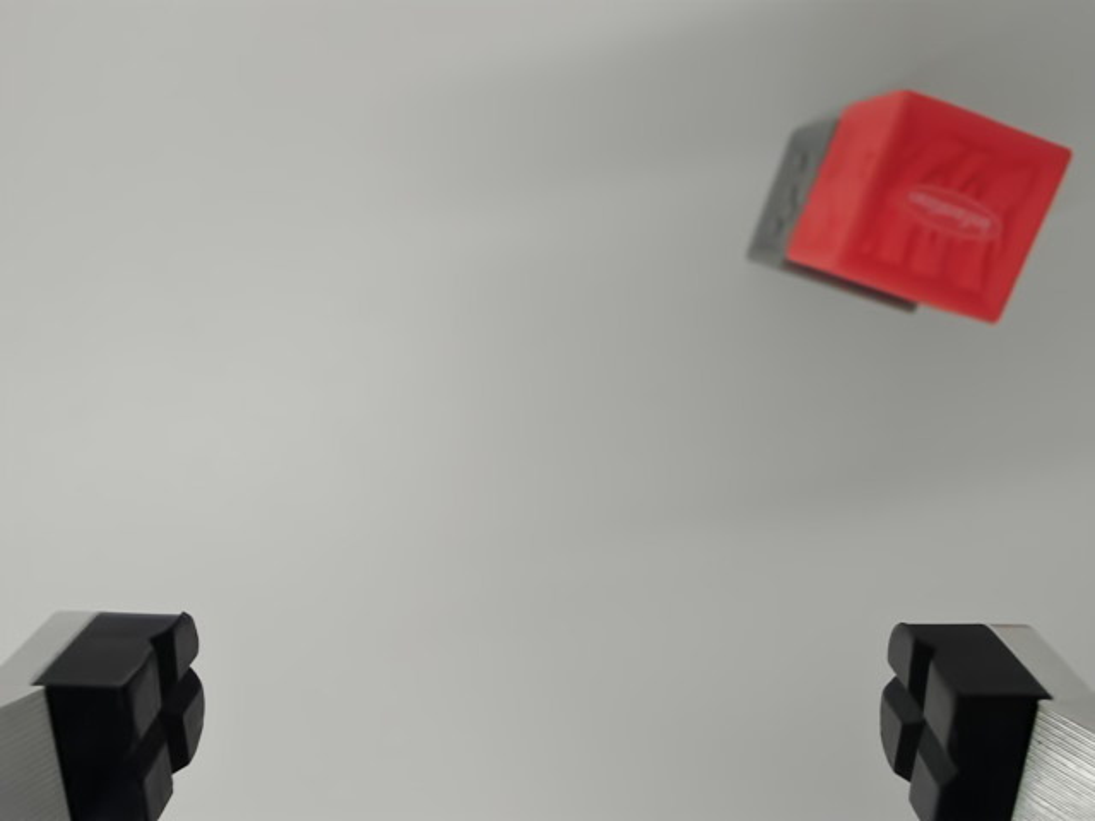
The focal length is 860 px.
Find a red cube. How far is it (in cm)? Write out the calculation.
Pixel: (921, 200)
Endpoints: (878, 290), (949, 105)
Apparent span = sqrt((949 - 878)^2 + (290 - 105)^2) = 198 px
Actual span ≈ 5.6 cm
Distance = focal length * actual span / apparent span = 860 * 5.6 / 198 = 24.3 cm
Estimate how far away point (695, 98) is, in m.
0.350
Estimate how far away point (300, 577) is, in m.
0.398
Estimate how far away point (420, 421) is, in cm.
38.1
